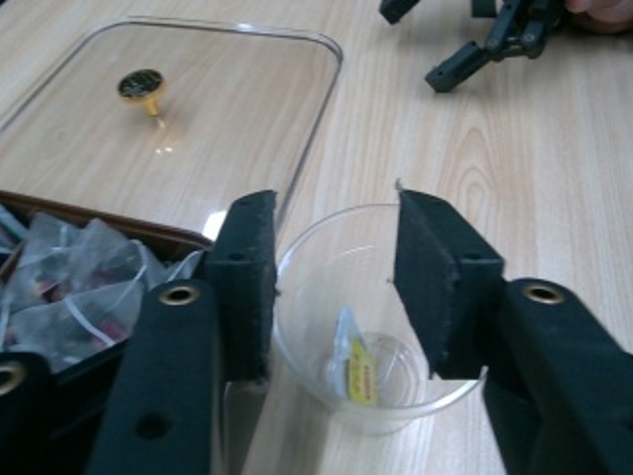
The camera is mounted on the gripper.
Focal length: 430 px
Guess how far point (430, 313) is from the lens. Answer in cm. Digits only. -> 9.2
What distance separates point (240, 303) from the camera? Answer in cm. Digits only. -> 8.1
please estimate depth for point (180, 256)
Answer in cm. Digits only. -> 19.3
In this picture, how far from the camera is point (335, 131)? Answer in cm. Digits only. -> 30.9
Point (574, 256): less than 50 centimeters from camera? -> yes
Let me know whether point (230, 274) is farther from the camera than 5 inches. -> no
